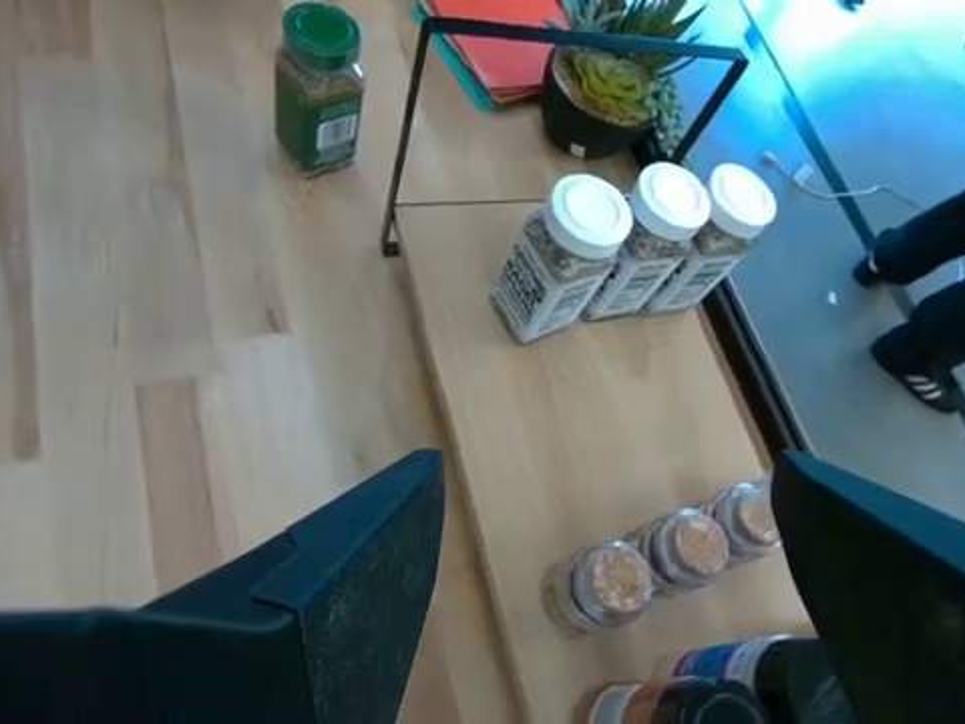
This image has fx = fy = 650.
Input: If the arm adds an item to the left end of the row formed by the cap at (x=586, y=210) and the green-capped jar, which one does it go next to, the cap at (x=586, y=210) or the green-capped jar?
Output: the green-capped jar
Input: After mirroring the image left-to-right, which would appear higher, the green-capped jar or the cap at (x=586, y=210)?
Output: the green-capped jar
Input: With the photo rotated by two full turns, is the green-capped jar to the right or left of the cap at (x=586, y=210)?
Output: left
